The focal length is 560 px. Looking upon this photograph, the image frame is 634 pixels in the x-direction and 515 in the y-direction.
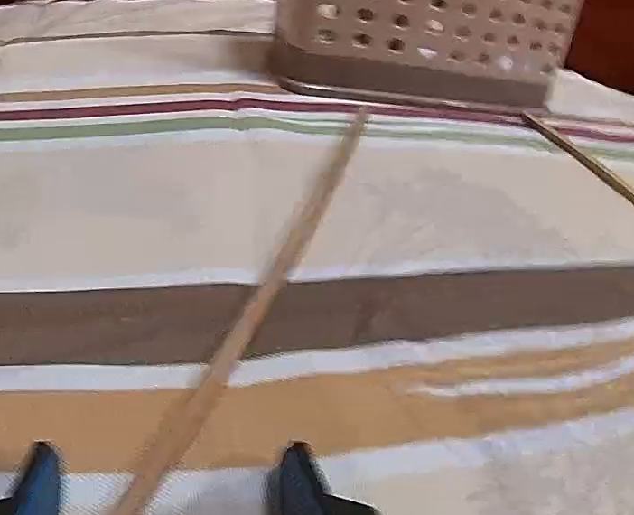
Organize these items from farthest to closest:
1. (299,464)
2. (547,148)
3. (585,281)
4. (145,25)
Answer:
(145,25) > (547,148) > (585,281) > (299,464)

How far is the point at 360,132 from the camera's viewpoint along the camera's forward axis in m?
0.263

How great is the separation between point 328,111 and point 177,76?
0.083m

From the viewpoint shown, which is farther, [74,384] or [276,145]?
[276,145]

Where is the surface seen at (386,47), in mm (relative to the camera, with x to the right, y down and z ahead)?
(41, -111, 283)

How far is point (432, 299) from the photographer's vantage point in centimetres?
18.3

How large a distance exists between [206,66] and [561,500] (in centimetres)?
27.1

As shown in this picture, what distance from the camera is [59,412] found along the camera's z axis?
0.123m

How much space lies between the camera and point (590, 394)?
0.547 ft

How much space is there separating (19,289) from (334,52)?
202 mm

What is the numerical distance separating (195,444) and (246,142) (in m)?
0.147

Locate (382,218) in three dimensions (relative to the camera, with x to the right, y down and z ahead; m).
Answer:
(0.025, -0.015, 0.212)

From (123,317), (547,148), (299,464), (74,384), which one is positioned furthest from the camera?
(547,148)

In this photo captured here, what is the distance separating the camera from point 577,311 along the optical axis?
0.197 metres

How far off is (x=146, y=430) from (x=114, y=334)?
33 millimetres

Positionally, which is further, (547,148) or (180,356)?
(547,148)

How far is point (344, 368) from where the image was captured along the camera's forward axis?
0.153m

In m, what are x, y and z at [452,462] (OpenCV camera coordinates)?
(0.038, 0.052, 0.137)

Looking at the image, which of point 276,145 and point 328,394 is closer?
point 328,394

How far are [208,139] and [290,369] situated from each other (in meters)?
0.123

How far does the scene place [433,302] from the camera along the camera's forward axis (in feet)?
0.599

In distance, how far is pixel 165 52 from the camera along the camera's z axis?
1.016 ft

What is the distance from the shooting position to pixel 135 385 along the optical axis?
0.135 m
